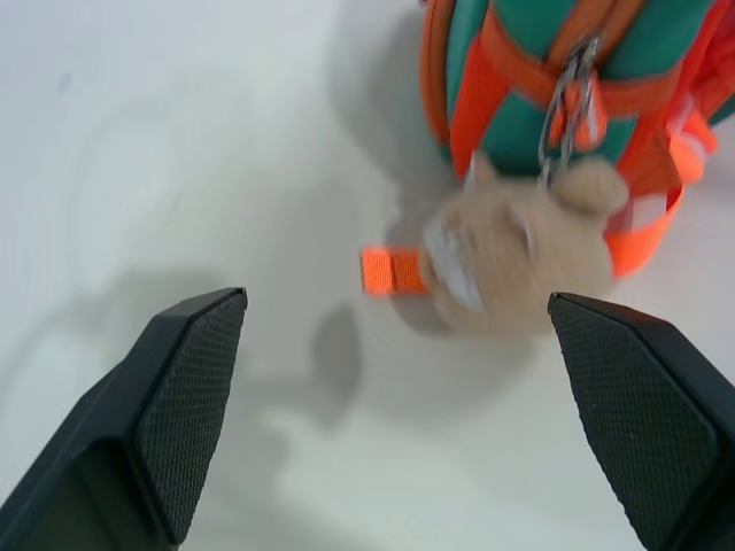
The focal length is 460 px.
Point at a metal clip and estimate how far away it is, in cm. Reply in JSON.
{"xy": [569, 109], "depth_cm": 13.4}
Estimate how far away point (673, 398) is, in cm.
6.5
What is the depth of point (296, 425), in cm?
19.4
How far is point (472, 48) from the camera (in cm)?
15.0
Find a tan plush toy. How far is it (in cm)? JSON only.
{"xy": [517, 257], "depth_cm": 13.8}
